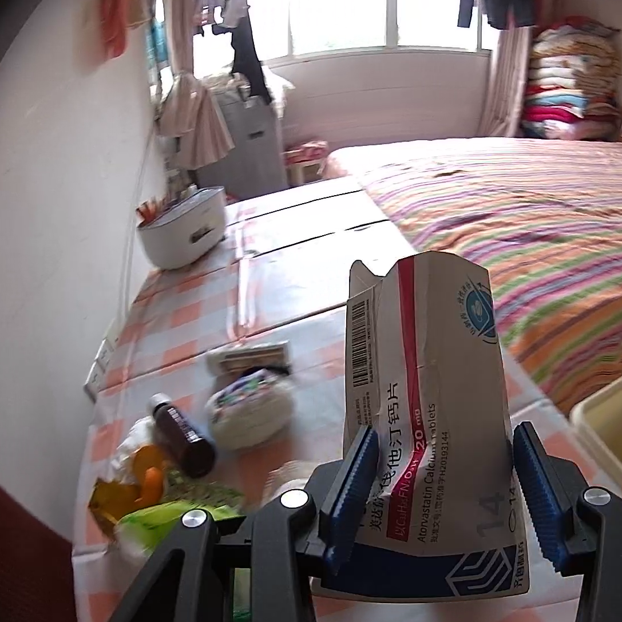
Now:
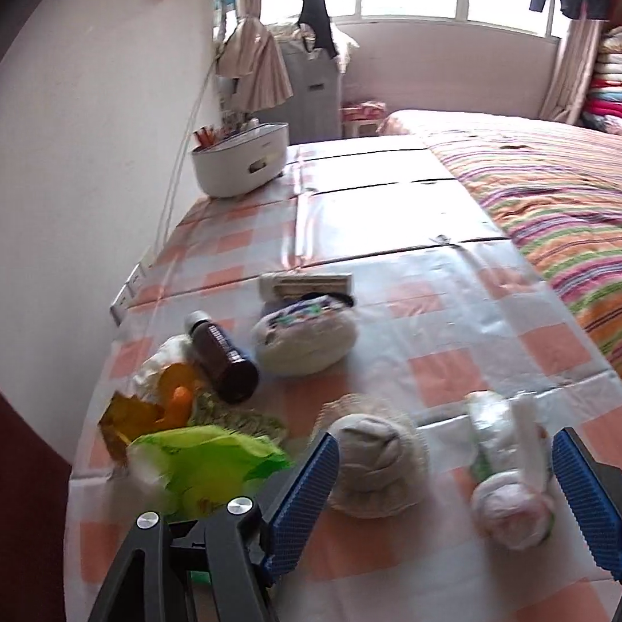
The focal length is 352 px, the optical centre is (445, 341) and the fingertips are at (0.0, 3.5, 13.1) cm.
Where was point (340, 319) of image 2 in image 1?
[276, 391]
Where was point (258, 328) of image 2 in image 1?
[208, 407]
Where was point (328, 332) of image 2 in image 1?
[265, 406]
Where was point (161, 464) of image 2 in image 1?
[143, 539]
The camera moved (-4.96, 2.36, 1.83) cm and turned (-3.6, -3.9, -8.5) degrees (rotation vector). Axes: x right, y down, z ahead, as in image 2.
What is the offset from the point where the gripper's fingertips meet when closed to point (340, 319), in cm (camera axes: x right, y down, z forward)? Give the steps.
In image 1: (276, 391)
Lens distortion: too large to triangulate
Estimated depth ≈ 28.1 cm
Right of the camera ≈ -8.7 cm
Down from the camera ≈ -1.9 cm
Offset = (right, down, depth) − fingertips = (-8.7, -1.9, 28.1) − (0.0, 3.5, 13.1) = (-8.7, -5.4, 15.0) cm
Would closing now pinch that exact spot? no
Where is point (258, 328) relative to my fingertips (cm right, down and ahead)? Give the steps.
In image 1: (208, 407)
Lens distortion: too large to triangulate
Estimated depth ≈ 26.9 cm
Right of the camera ≈ -15.9 cm
Down from the camera ≈ -1.1 cm
Offset = (right, down, depth) − fingertips = (-15.9, -1.1, 26.9) − (0.0, 3.5, 13.1) = (-15.9, -4.6, 13.8) cm
Would closing now pinch that exact spot? no
